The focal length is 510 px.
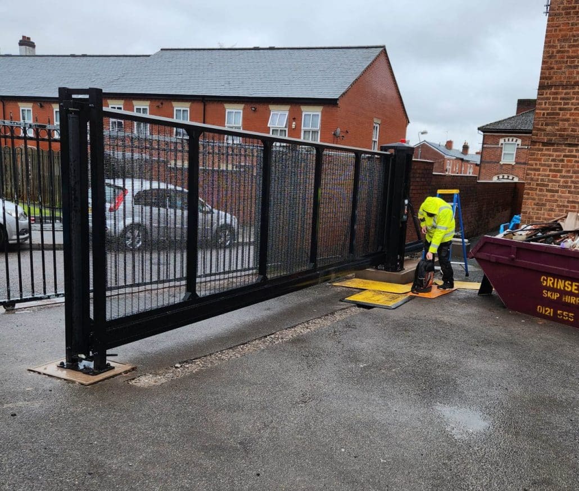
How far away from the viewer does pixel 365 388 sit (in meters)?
4.38

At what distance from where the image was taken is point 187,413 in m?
3.74

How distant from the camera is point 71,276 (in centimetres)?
414

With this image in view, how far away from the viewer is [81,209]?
4.00 metres

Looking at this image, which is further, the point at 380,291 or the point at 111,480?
the point at 380,291

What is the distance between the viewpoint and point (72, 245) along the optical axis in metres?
4.11

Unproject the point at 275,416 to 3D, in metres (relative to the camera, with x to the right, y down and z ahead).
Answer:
(-0.11, 1.27, 3.78)

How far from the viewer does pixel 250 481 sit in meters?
2.96

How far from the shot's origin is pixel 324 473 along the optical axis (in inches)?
121

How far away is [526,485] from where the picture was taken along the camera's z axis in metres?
3.08

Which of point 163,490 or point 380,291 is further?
point 380,291

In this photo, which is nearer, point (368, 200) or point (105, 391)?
point (105, 391)

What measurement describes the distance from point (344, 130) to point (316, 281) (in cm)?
1872

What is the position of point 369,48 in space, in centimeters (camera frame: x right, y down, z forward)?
(434, -1071, 2759)

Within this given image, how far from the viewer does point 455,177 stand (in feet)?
43.4

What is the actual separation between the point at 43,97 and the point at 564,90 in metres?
28.8

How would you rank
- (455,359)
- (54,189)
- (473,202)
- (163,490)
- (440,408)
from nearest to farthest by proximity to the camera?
(163,490) → (440,408) → (455,359) → (54,189) → (473,202)

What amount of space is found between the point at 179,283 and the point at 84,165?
1523 mm

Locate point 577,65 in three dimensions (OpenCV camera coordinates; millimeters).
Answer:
(4867, -3050, 8617)

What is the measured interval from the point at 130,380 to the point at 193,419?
0.90 metres

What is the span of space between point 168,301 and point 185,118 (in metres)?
23.8

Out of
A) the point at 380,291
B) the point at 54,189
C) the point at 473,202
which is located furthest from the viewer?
the point at 473,202

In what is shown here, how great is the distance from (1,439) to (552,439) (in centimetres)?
376
